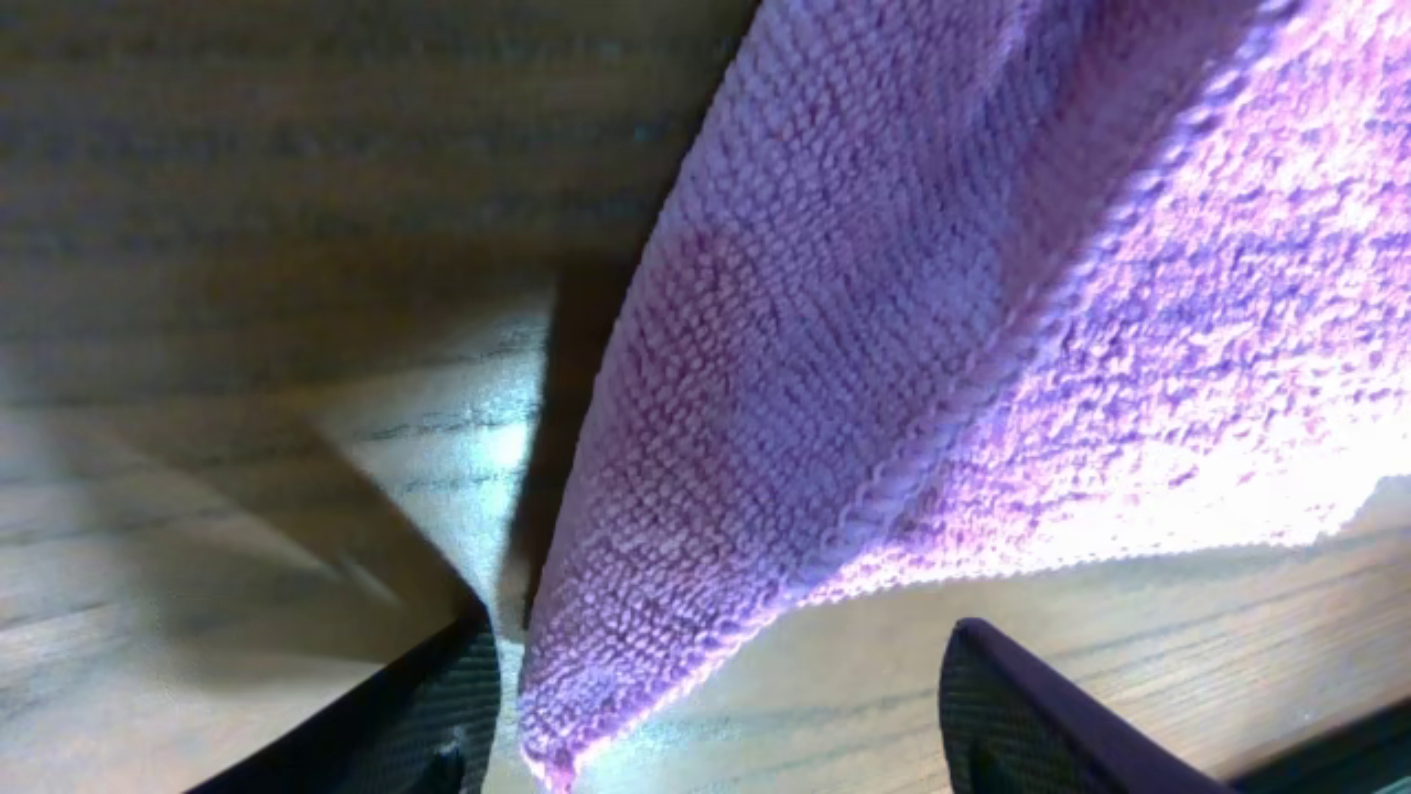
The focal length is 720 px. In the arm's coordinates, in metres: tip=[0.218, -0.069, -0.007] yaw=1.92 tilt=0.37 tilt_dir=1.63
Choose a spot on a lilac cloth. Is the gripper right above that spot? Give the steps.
Lilac cloth: pixel (1010, 338)
Going straight down, the gripper lands at: (673, 581)
Gap right in the picture ≈ 0.035 m
Gap up in the picture ≈ 0.043 m
Picture right, in the arm's axes = (cos(yaw), sin(yaw)) = (cos(1.92), sin(1.92)) = (-0.342, 0.940)
Picture up, in the arm's axes = (-sin(yaw), cos(yaw)) = (-0.940, -0.342)
Move = gap right × picture right + gap up × picture up = 0.035 × (-0.342, 0.940) + 0.043 × (-0.940, -0.342) = (-0.052, 0.018) m
Goal = tip + move = (0.218, -0.069) + (-0.052, 0.018) = (0.166, -0.051) m
Length of the move = √((-0.052)² + 0.018²) = 0.055 m
Lined up (within 0.02 m)? 0.055 ≥ 0.02, so no
